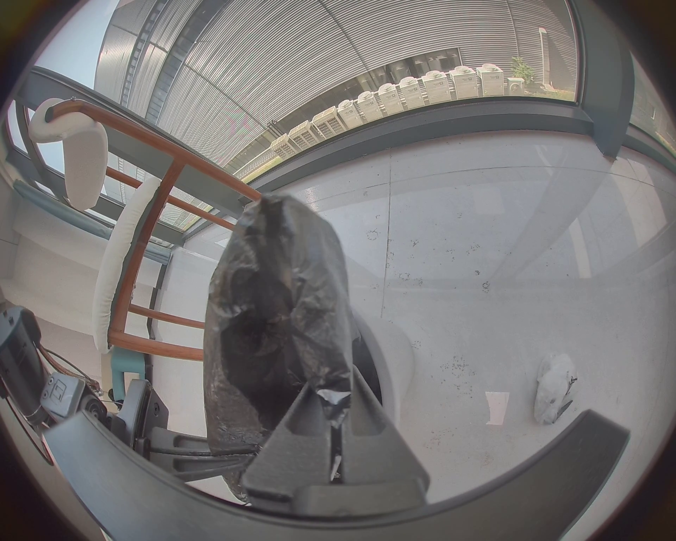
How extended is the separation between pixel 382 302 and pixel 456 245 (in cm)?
18.9

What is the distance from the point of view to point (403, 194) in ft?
1.36

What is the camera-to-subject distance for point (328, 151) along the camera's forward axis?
545mm

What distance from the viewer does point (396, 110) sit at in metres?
0.42

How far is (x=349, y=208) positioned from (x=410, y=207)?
0.17 meters

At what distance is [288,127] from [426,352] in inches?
30.43

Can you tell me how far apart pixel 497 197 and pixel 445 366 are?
35.5 centimetres

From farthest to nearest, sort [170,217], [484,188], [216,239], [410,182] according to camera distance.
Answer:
[170,217]
[216,239]
[410,182]
[484,188]

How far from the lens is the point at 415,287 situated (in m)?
0.34

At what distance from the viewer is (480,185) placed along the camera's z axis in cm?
31.7

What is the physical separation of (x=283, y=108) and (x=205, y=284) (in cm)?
98.0

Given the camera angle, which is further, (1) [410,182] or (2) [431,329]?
(1) [410,182]

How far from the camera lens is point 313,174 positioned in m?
0.63

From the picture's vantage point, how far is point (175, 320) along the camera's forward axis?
0.51 metres

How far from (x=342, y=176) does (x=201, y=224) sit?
4.318 ft

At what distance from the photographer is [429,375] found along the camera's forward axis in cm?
28.3

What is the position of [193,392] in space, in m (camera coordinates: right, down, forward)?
(-0.827, 0.695, 0.761)

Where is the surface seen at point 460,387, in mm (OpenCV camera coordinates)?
(214, 201, 247)

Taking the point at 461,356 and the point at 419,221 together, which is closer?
the point at 461,356

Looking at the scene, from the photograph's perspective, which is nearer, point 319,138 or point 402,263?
point 402,263

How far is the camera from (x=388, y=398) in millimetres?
108

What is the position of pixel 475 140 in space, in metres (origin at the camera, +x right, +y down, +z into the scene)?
(0.362, -0.344, 0.341)

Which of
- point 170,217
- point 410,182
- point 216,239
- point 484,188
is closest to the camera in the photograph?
point 484,188
